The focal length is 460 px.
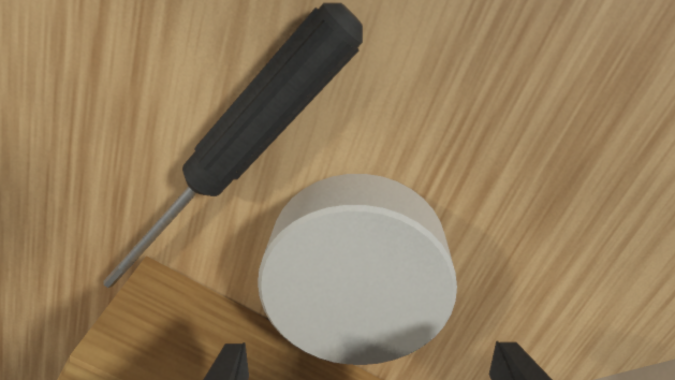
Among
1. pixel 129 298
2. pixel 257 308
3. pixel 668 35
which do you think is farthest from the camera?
pixel 257 308

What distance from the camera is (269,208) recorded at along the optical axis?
14.9cm

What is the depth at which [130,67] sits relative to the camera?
132 mm

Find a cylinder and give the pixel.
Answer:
[357,271]

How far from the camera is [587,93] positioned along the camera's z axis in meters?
0.127

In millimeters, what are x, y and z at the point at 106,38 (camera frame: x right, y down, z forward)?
(-64, -42, 128)

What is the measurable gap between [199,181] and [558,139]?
0.340 feet

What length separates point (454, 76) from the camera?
0.417 feet

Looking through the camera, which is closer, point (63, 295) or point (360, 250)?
point (360, 250)

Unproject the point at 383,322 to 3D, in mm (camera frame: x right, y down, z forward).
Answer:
(14, 40, 138)

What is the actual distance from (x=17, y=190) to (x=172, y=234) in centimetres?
5.2

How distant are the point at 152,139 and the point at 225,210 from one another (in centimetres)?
3.1

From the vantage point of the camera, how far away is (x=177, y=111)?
13.6 cm

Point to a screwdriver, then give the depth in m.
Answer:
(262, 112), 0.120 m

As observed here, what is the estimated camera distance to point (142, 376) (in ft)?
0.411

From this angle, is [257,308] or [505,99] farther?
[257,308]

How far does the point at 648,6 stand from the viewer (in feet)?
0.382

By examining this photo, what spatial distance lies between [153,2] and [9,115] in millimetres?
60

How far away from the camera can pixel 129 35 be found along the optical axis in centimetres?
12.8
